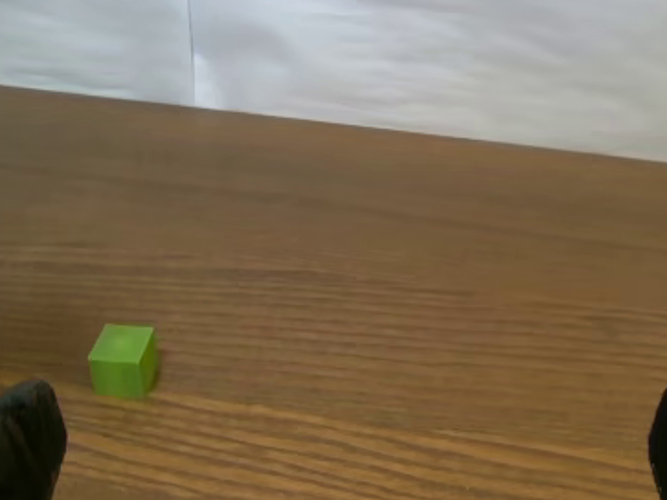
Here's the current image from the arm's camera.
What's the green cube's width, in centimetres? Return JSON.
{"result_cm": 3.3}
